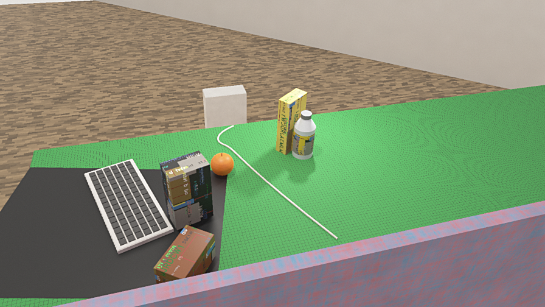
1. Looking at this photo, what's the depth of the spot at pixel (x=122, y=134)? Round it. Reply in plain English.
The spot at pixel (x=122, y=134) lies at roughly 279 centimeters from the camera.
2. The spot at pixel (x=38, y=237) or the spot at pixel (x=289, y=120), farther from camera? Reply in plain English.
Comparing the spot at pixel (x=38, y=237) with the spot at pixel (x=289, y=120), the object at greater depth is the spot at pixel (x=289, y=120).
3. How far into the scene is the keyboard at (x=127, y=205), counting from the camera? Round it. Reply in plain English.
Measured from the camera, the keyboard at (x=127, y=205) is 102 centimeters away.
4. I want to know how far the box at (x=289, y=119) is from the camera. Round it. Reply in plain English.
From the viewpoint of this photo, the box at (x=289, y=119) is 116 centimeters away.
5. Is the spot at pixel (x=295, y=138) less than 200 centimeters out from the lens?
yes
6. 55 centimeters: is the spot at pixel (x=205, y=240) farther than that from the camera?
yes
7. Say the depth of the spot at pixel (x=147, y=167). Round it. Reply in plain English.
From the lens, the spot at pixel (x=147, y=167) is about 117 centimeters away.
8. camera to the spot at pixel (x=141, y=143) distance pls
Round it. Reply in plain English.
From the look of it, the spot at pixel (x=141, y=143) is 125 centimeters from the camera.
